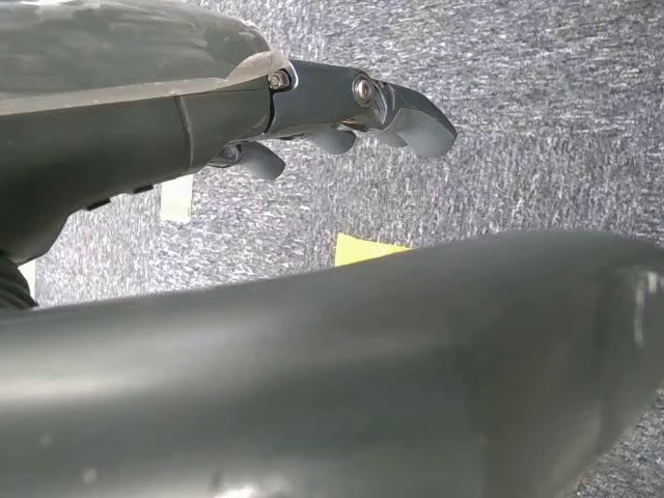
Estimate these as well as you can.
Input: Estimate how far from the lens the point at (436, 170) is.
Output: That's 24.8 in.
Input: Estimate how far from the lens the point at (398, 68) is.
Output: That's 25.9 in.
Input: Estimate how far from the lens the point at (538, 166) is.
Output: That's 21.8 in.
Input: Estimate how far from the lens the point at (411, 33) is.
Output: That's 25.4 in.
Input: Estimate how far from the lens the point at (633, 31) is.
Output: That's 19.4 in.
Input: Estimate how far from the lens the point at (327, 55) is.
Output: That's 28.7 in.
